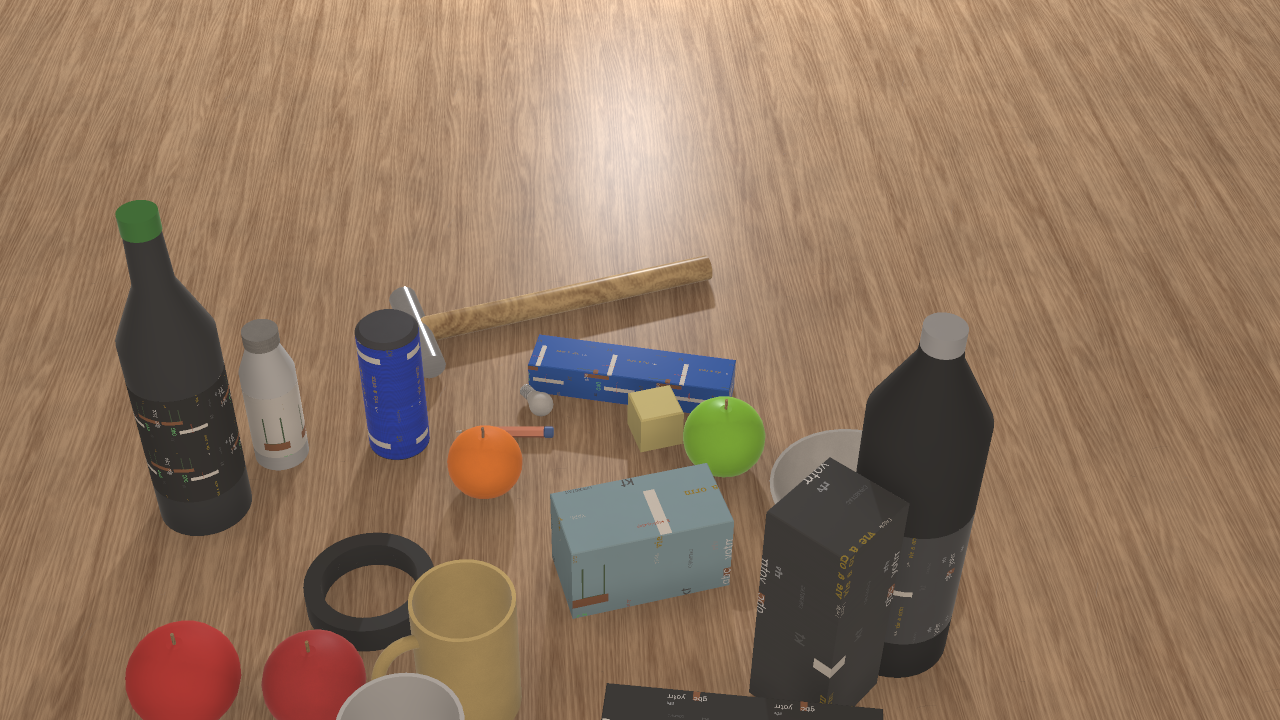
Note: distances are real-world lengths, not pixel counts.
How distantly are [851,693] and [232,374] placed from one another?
65.6 centimetres

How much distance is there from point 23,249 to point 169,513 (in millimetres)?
460

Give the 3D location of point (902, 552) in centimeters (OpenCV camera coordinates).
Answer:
(18.6, 13.6, 108.9)

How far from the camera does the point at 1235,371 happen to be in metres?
1.460

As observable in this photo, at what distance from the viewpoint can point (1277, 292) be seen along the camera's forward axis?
155.4 centimetres

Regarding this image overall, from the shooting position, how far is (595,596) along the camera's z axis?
1208 mm

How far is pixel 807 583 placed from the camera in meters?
1.046

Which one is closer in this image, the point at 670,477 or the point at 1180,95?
the point at 670,477

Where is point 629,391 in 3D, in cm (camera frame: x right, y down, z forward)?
(-1.0, 2.9, 139.9)

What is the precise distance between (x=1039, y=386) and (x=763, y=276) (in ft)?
0.977

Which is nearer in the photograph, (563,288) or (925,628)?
(925,628)

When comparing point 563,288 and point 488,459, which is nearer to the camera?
point 488,459

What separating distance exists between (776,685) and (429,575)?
0.267m

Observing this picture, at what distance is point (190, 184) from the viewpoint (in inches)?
65.85

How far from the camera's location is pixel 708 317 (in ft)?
4.955

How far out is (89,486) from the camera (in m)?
1.322

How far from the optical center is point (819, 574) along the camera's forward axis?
1032 millimetres

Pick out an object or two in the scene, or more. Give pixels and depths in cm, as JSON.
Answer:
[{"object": "hammer", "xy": [541, 304], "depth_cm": 148.9}]
